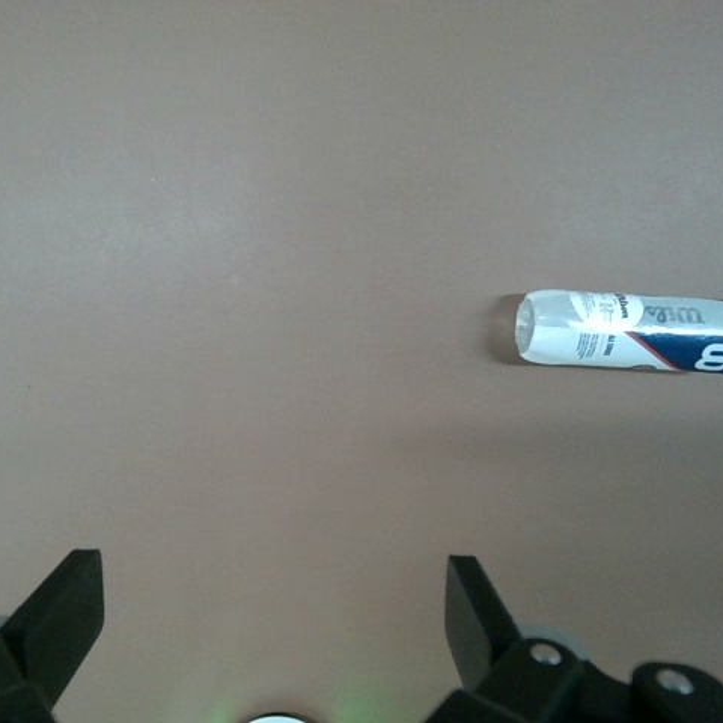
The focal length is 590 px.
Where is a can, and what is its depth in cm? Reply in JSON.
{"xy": [564, 327], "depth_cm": 55.8}
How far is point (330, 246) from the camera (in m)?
0.626
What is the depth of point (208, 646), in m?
0.703
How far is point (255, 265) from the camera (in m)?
0.633
